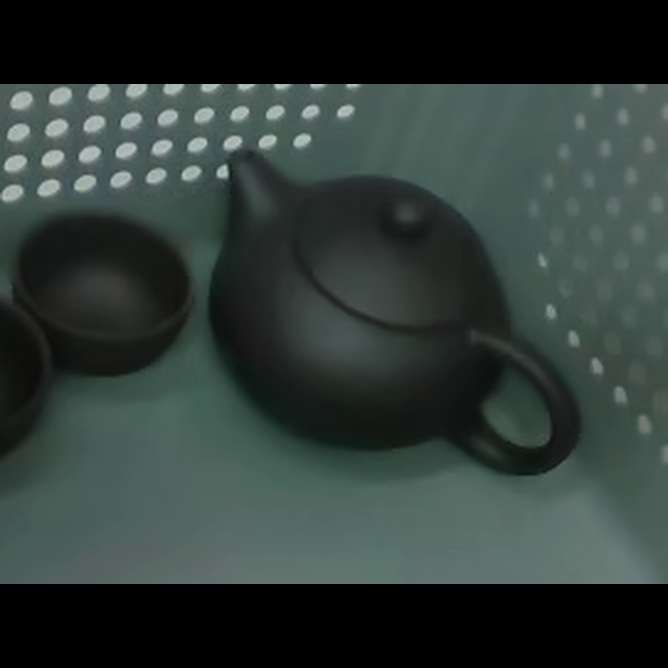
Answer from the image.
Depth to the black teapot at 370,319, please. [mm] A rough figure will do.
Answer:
367 millimetres.
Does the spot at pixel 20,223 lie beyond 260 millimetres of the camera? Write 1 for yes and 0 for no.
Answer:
1
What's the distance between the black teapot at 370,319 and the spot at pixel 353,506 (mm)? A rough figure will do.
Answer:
53 millimetres.
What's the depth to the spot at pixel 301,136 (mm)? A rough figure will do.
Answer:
406 millimetres.
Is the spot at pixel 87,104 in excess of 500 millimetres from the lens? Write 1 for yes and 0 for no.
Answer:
0
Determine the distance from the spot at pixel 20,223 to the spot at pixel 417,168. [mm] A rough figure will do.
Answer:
113 millimetres.
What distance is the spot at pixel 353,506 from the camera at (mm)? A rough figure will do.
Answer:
388 millimetres.
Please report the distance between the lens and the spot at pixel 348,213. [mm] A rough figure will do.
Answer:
379 millimetres.
